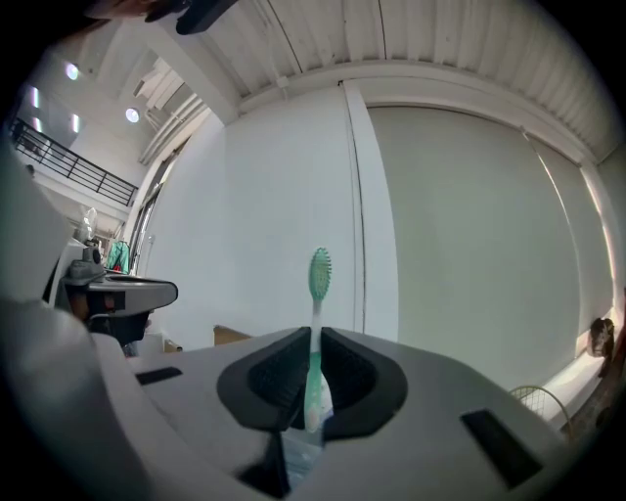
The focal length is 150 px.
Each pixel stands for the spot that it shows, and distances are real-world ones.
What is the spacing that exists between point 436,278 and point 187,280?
1238 mm

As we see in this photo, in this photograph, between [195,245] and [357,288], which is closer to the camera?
[357,288]

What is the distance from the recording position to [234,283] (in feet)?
1.83

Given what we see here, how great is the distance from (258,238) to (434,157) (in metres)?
1.05

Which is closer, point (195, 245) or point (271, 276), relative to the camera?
point (271, 276)

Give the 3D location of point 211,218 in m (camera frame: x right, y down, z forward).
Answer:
(-0.579, -0.195, 0.712)

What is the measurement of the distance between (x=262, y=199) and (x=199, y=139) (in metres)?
1.85

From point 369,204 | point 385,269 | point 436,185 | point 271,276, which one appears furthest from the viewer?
point 436,185

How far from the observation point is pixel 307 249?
0.50m

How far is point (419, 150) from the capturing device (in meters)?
0.66

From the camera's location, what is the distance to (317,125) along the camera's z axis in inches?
26.64

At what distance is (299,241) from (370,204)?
270mm

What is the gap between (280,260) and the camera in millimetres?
522

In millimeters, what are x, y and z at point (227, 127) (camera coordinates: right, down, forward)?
(-876, -1254, 1069)

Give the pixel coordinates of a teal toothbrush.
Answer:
[314,383]

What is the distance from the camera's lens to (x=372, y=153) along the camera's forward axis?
49.5 centimetres

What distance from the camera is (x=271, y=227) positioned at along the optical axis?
0.57 meters

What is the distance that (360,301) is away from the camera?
1.311 feet
